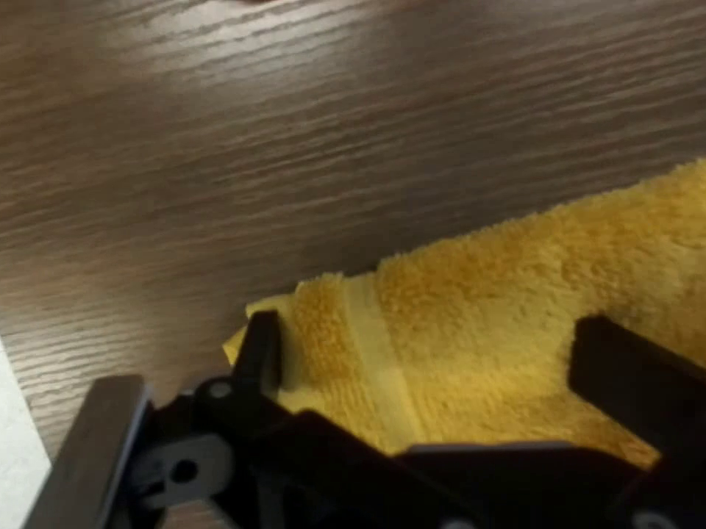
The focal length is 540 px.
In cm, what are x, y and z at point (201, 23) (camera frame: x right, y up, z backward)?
(-4.1, 6.5, -14.6)

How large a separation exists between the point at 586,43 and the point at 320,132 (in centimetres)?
7.3

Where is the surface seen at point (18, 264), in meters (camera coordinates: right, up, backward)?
(-0.104, 0.000, -0.165)

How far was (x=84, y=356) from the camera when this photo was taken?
17.1 centimetres

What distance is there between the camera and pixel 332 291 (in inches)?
5.97

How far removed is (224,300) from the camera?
0.164 meters

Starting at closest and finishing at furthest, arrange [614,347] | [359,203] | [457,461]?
1. [457,461]
2. [614,347]
3. [359,203]

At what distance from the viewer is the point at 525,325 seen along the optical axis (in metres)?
0.144

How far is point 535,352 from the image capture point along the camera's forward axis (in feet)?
0.473

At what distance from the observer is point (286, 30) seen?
14.5 centimetres

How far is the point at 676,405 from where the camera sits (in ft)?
0.374

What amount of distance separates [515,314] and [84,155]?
0.427 feet

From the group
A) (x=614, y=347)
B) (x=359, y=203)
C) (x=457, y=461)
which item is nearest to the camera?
(x=457, y=461)

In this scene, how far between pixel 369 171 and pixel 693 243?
8.5cm

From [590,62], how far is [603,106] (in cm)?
1.2

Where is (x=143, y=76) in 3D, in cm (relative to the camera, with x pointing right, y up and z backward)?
(-5.9, 5.3, -15.0)

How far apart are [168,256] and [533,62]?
11.6 centimetres

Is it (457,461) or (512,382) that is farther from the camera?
(512,382)

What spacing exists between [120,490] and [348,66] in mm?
114

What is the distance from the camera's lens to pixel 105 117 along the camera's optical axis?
154 mm

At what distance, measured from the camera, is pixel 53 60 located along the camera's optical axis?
0.151 m

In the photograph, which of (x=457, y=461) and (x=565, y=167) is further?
(x=565, y=167)
